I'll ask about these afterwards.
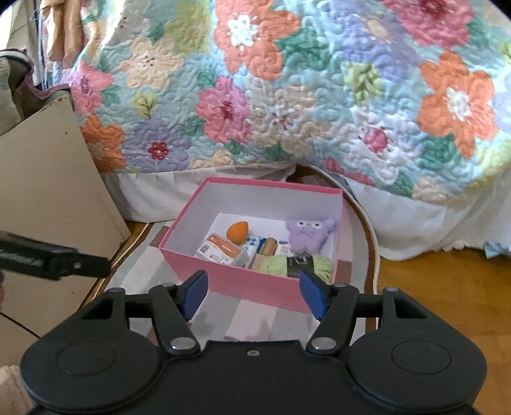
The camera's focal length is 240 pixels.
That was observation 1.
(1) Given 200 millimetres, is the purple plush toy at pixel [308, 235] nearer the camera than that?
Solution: nope
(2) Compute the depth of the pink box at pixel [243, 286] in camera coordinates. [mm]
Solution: That's 367 millimetres.
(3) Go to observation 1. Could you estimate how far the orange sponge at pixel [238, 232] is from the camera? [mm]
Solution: Roughly 460 millimetres from the viewpoint.
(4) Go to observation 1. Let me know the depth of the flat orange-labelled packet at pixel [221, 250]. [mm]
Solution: About 429 millimetres.
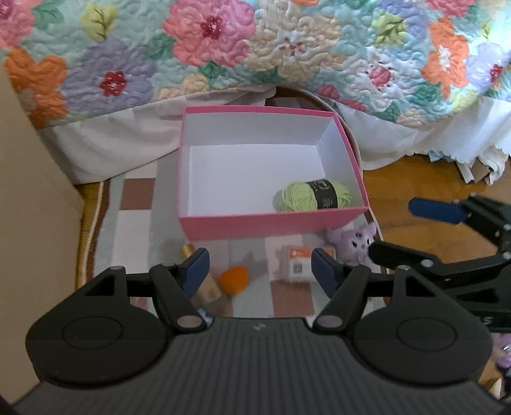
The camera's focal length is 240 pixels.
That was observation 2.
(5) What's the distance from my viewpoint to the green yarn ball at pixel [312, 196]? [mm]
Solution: 376 millimetres from the camera.
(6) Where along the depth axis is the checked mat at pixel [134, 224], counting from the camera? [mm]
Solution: About 376 millimetres from the camera.
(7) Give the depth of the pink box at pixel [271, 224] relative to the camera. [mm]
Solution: Close to 343 millimetres.
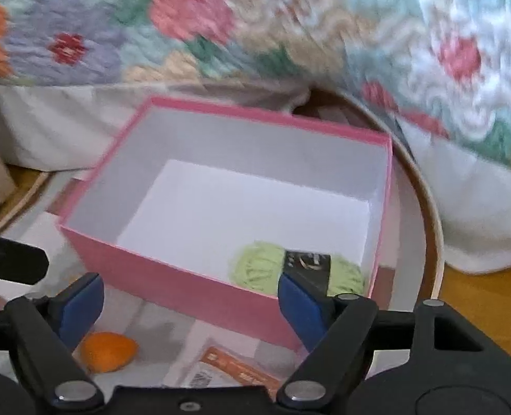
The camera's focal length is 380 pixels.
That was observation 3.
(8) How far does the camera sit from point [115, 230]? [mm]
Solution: It's about 431 millimetres away.
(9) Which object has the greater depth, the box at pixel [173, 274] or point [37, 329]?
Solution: the box at pixel [173, 274]
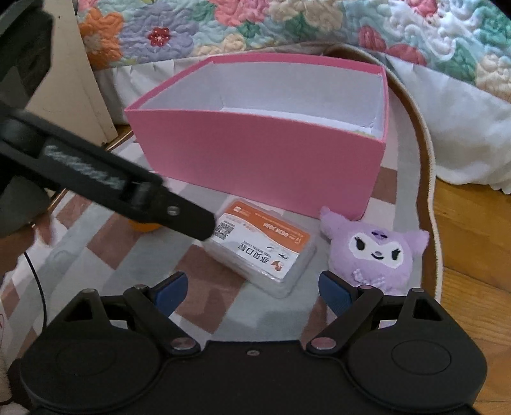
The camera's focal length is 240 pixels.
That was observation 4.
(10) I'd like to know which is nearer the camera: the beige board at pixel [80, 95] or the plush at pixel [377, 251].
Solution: The plush, by the look of it.
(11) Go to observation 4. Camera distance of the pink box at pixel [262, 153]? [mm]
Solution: It's 201 millimetres away.
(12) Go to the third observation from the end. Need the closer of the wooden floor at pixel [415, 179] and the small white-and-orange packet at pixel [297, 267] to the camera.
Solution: The small white-and-orange packet is closer to the camera.
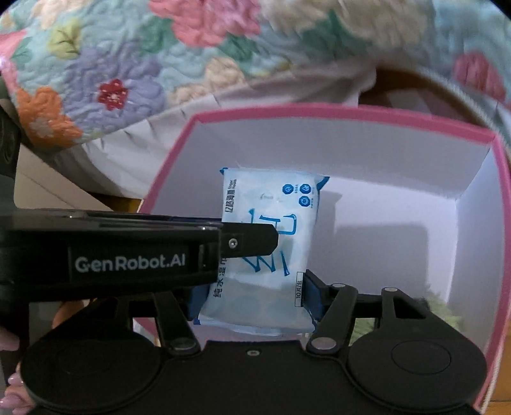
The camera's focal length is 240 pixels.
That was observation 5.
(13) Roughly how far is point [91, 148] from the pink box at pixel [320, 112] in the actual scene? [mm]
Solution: Straight line: 348 millimetres.
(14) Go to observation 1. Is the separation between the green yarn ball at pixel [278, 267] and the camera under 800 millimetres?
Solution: yep
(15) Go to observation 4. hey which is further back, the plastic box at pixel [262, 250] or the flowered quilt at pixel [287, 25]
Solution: That's the flowered quilt.
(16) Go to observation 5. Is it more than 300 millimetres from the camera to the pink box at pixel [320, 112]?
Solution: nope
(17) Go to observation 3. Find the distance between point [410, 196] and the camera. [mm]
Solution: About 405 millimetres.
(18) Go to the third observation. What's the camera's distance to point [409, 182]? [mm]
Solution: I'd say 399 millimetres.
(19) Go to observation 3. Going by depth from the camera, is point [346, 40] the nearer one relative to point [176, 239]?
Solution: yep
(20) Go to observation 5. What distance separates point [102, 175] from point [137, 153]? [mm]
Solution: It comes to 106 millimetres.
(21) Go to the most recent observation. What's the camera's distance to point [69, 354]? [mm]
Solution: Approximately 41 millimetres.
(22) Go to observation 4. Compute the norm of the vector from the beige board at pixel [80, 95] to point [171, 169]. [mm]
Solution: approx 287 millimetres
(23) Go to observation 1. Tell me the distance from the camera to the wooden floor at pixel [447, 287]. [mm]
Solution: Roughly 356 millimetres from the viewpoint.
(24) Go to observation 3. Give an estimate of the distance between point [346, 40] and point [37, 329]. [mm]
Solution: It's about 333 millimetres.
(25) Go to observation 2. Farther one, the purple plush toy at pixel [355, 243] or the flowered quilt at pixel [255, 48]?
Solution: the purple plush toy
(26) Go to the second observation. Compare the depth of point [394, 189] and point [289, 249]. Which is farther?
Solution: Point [394, 189], by depth.
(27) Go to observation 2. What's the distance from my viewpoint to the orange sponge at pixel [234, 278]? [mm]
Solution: Depth: 333 millimetres.
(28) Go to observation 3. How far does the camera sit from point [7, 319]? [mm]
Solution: Depth: 76 millimetres.
